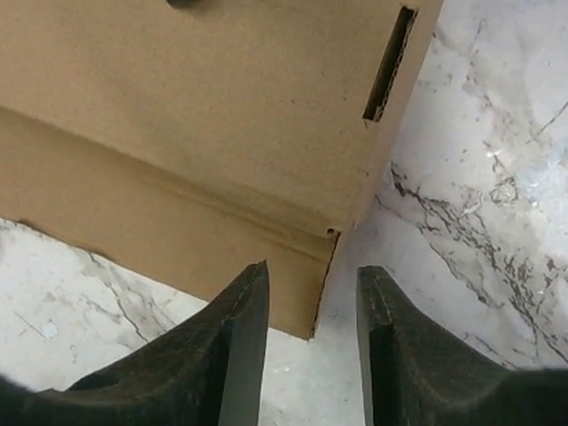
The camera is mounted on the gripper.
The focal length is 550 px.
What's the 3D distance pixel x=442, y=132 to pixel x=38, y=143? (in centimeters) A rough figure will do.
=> About 15 cm
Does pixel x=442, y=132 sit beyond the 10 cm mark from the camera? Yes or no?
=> Yes
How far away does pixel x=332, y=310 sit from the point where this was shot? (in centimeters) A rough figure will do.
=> About 20 cm
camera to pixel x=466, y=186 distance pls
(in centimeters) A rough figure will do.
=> About 18 cm
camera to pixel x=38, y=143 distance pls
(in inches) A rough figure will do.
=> About 8 in
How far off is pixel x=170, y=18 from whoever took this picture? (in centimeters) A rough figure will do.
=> About 15 cm
